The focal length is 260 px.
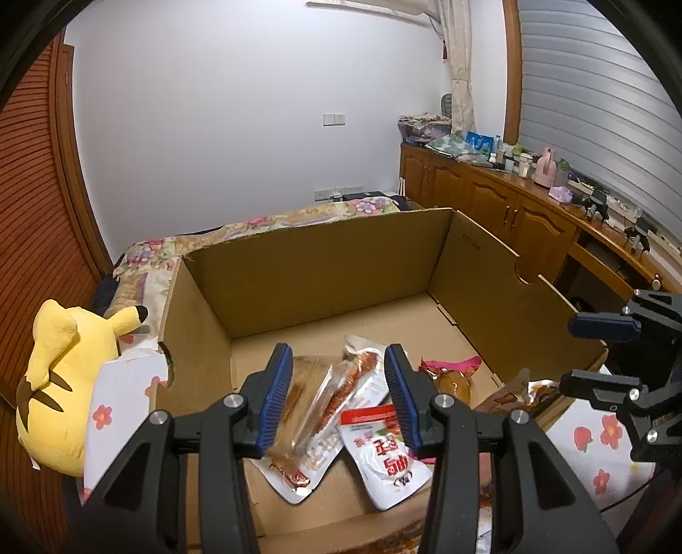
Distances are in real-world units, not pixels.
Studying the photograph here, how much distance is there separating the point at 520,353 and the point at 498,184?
135.1 centimetres

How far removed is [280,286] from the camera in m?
0.268

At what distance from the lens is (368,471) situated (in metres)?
0.165

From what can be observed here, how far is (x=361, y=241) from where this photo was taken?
10.65 inches

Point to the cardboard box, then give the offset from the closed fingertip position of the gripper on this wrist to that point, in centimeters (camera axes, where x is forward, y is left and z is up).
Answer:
(324, 273), offset (14.6, 1.5, 4.5)

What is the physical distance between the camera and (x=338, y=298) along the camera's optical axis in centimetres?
30.2

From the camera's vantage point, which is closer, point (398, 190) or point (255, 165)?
point (255, 165)

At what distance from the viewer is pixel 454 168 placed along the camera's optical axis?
1.477m

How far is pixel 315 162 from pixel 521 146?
1505mm

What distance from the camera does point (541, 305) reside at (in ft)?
0.604

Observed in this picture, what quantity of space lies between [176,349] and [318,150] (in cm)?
191.3

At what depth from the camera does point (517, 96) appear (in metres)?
1.116

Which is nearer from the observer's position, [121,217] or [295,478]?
[295,478]

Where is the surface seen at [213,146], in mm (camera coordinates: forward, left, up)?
(1462, 852, 928)

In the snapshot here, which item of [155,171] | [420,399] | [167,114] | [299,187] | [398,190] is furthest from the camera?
[398,190]

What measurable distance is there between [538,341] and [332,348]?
0.216m

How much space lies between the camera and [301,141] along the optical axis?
5.507ft

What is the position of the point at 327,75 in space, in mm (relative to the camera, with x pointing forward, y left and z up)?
(1423, 78, 1461)
